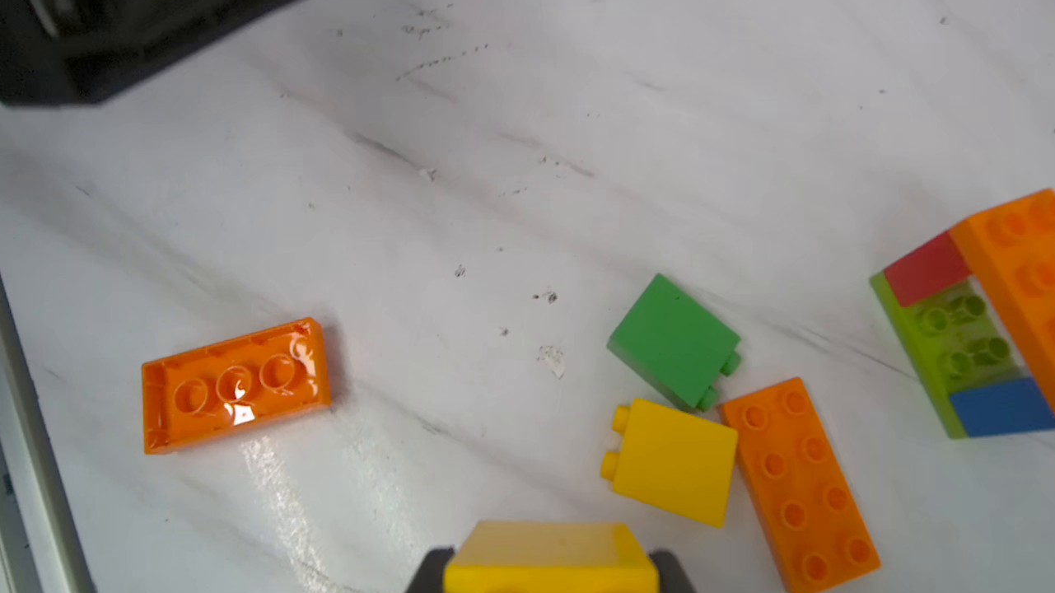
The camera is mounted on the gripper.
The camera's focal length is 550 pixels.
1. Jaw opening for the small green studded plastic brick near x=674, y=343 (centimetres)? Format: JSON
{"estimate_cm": 3.9}
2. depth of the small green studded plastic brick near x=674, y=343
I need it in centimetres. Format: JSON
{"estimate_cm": 20.8}
